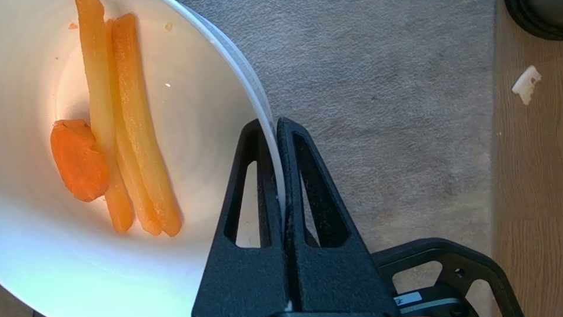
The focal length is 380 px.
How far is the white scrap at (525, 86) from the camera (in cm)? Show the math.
Actual size: about 5.2 cm
Edges: (520, 96), (536, 71)
Size in the image = sqrt((536 - 520)^2 + (96 - 71)^2) = 30 px
Distance from the camera = focal length * actual size / size in the image = 380 * 5.2 / 30 = 65.9 cm
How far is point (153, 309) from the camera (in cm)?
14.2
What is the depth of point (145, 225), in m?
0.144
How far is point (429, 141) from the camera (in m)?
0.732
